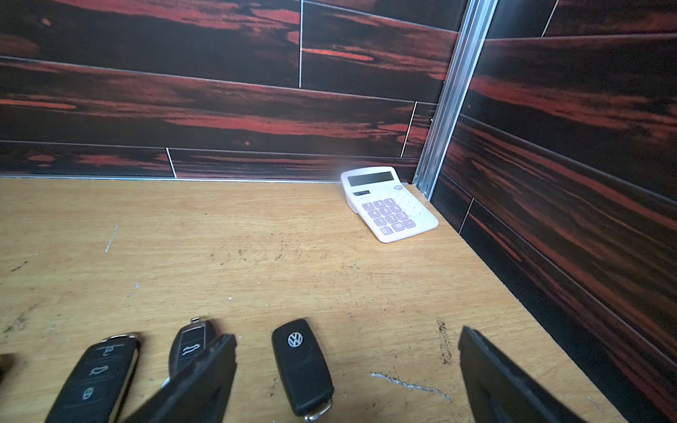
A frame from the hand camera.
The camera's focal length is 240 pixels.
<question>Would moving the gripper 1 in in its pointing direction leave it still before the black car key located at (302, 365)?</question>
<answer>Yes</answer>
<question>As the gripper's camera sees it, which way, up or down, to aim at the black car key located at (302, 365)? Reply in plain English.</question>
<answer>In the picture, down.</answer>
<question>What direction, left or right, puts the gripper in line with the black car key located at (302, 365)? Reply in plain English.</question>
<answer>Left!</answer>
